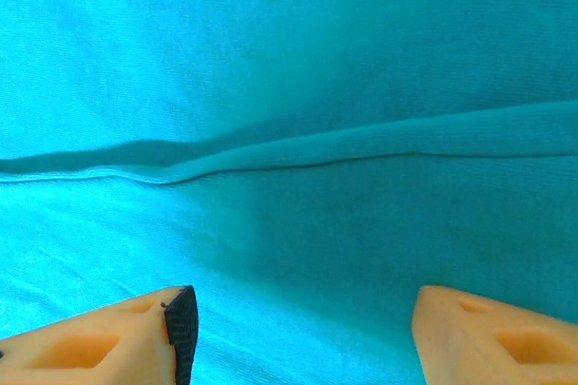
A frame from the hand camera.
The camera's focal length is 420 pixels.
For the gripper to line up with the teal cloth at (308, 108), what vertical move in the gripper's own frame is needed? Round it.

4 cm up

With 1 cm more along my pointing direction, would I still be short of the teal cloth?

Yes

